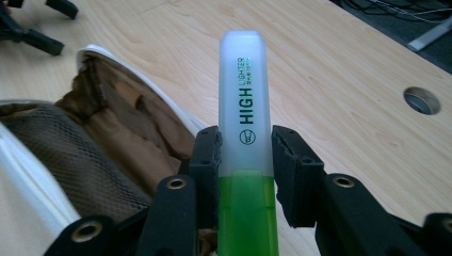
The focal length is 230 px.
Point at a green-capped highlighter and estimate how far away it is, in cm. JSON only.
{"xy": [248, 229], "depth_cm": 7.3}
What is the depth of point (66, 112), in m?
0.239
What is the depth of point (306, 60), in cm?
35.1
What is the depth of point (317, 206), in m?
0.072
